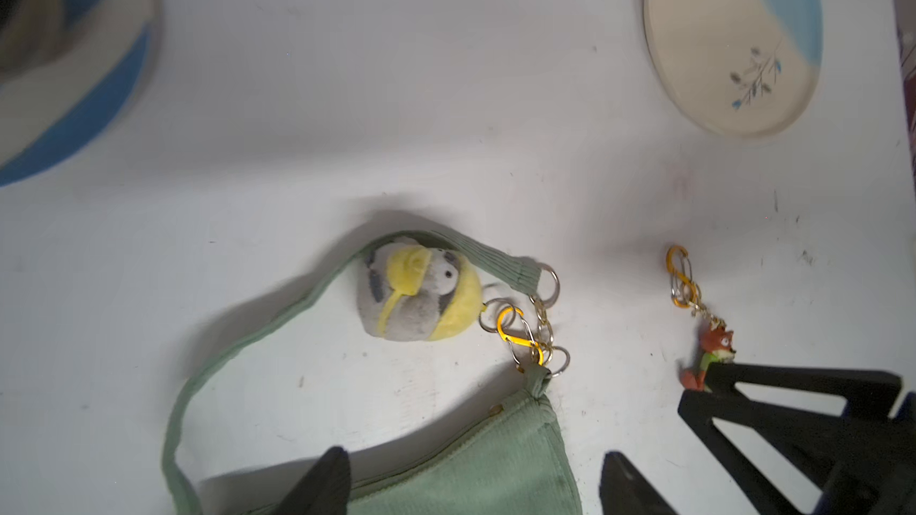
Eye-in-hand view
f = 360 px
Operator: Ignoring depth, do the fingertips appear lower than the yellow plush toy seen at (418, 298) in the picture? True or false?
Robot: True.
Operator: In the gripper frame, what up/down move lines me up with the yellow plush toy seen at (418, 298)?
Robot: 2.2 cm down.
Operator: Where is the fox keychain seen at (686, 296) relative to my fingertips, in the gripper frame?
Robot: 18.8 cm right, 8.6 cm down and 21.4 cm forward.
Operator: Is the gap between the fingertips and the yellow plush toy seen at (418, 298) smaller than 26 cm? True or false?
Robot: True.
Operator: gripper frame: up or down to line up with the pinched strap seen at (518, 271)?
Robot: Down.
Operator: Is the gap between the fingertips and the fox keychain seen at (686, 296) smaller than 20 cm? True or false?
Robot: False.
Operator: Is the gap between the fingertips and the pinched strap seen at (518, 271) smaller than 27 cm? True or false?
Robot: True.
